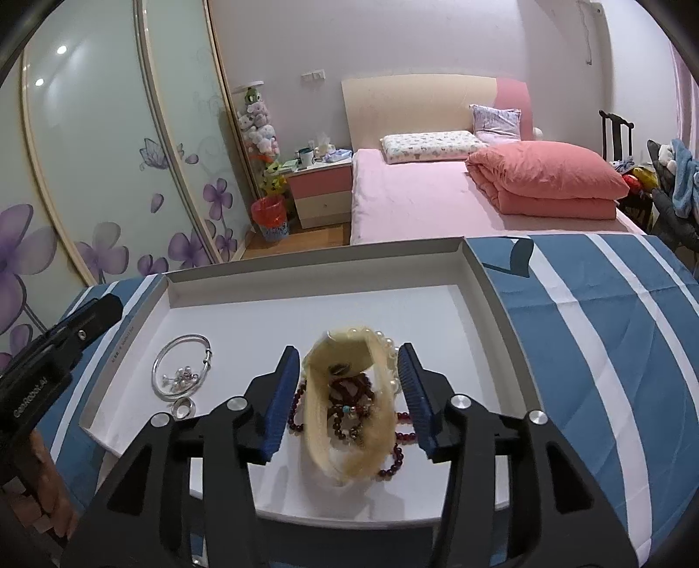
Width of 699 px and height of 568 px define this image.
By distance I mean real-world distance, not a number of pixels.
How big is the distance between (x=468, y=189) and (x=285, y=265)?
113.0 cm

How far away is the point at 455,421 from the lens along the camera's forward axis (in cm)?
6.9

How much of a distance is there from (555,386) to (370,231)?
2.798ft

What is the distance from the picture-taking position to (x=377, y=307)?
0.727 feet

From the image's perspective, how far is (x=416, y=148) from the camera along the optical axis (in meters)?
1.44

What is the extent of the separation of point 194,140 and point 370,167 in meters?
1.12

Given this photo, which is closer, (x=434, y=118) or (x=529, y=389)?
(x=529, y=389)

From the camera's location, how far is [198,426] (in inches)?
2.62

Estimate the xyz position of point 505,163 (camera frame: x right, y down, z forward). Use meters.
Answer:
(0.577, -0.444, 0.808)

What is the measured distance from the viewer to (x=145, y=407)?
0.17m

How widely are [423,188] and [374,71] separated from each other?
45.70 inches

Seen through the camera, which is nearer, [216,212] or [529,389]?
[529,389]

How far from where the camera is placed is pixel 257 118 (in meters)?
1.57

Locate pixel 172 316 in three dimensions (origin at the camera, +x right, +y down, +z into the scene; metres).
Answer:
(-0.201, 0.037, 0.257)

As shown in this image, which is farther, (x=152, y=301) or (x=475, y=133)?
(x=475, y=133)

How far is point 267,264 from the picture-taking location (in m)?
0.25

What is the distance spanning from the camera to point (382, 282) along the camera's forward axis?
0.24 meters

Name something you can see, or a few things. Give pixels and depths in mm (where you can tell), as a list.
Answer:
- pearl bracelet (385, 339)
- shallow white tray (315, 262): 247 mm
- cream bangle (315, 420)
- silver bangle (156, 369)
- blue-and-white striped cloth (590, 328)
- silver ring (184, 409)
